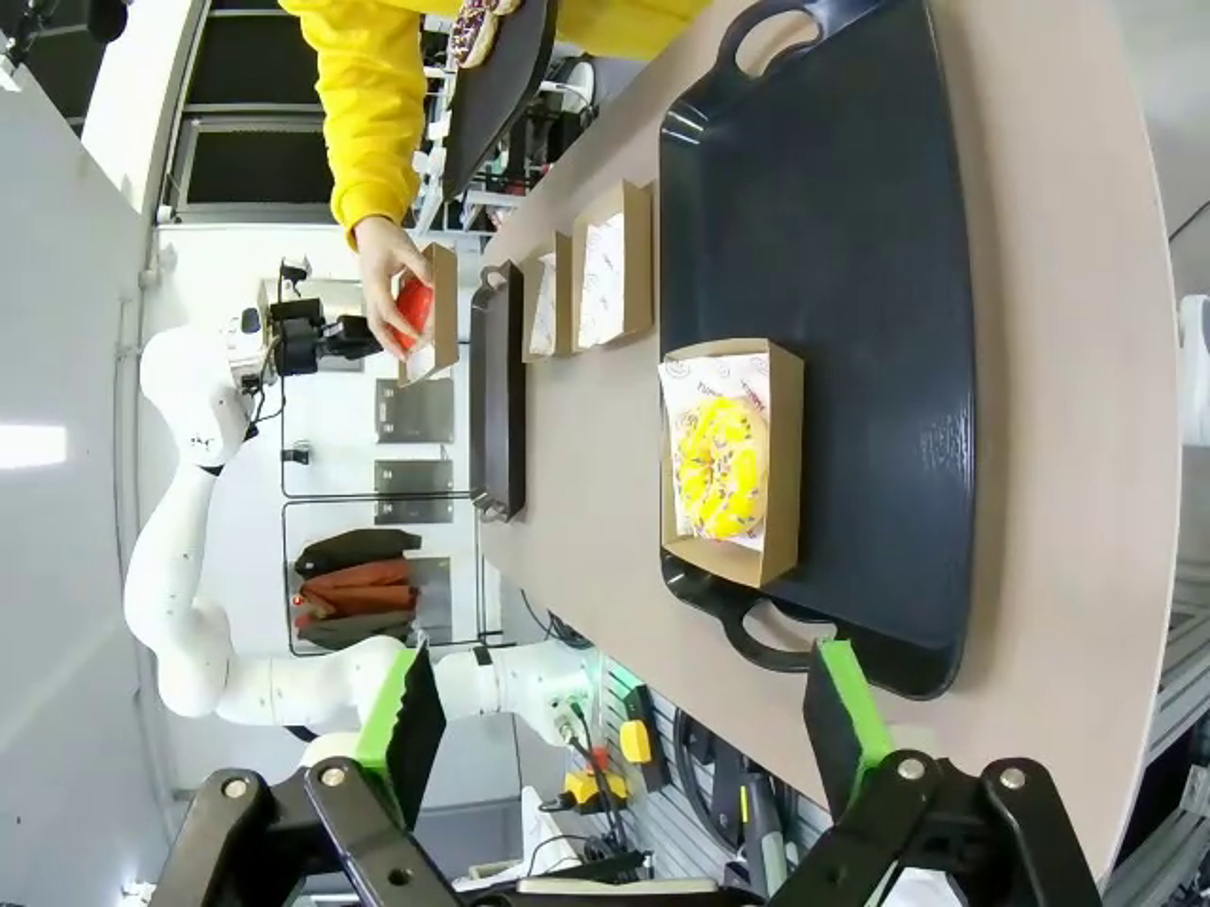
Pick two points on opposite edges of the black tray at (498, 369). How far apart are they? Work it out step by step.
True size ≈ 40.9 cm
Edge pixels: (498, 267), (498, 518)
Size in pixels = 518 - 267 = 251 px
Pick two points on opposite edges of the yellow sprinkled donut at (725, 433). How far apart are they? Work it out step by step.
True size ≈ 8.8 cm
Edge pixels: (722, 399), (722, 537)
Size in pixels = 537 - 399 = 138 px
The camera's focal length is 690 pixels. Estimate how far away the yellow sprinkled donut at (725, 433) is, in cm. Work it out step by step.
Depth = focal length · true size / size in pixels = 690 · 8.8 / 138 = 44.0 cm
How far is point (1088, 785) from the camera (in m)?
0.219
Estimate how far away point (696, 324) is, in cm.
51.0
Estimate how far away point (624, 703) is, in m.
0.983
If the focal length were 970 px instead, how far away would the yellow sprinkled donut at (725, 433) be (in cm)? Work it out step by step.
Depth = focal length · true size / size in pixels = 970 · 8.8 / 138 = 61.9 cm
